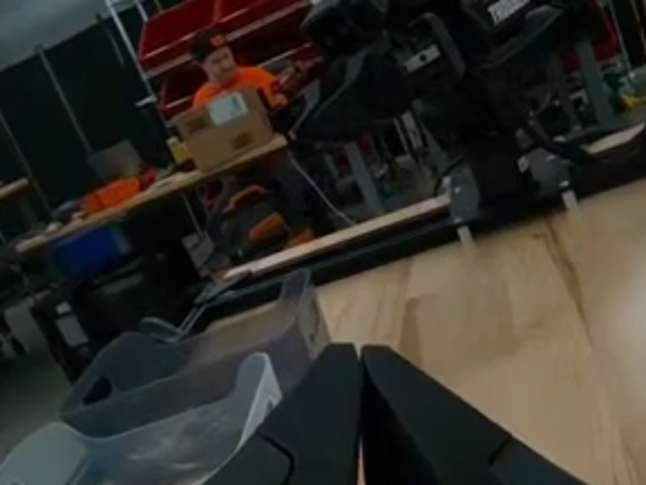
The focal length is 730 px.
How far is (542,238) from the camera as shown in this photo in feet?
2.213

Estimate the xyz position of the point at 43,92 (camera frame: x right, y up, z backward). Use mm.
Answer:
(-1826, 975, -4682)

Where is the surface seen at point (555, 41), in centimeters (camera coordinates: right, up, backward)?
(25.1, 21.8, -79.5)

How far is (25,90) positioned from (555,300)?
477.2cm

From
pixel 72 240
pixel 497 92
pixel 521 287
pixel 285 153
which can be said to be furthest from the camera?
pixel 72 240

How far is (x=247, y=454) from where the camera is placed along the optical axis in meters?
0.069

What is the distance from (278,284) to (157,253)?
7.888 ft

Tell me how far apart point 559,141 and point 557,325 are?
30.4 centimetres

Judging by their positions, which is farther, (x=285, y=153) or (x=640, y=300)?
(x=285, y=153)

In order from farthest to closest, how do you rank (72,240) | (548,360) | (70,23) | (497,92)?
(70,23), (72,240), (497,92), (548,360)

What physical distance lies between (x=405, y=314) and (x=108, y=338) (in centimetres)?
264.7

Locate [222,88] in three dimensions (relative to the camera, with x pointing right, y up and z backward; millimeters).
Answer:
(-404, 612, -2888)

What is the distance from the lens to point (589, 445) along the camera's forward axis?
0.384m

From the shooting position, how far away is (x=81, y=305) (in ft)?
9.949

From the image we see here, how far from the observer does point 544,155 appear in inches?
30.48

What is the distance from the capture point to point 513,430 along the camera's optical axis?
42.4 cm

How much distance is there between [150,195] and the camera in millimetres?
2929

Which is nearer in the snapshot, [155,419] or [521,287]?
[155,419]

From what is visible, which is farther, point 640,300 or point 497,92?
point 497,92

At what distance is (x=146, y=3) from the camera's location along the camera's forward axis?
177.61 inches

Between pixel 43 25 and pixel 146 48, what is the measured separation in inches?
43.91

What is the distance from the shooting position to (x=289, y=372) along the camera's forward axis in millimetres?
489

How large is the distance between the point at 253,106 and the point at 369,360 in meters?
2.736
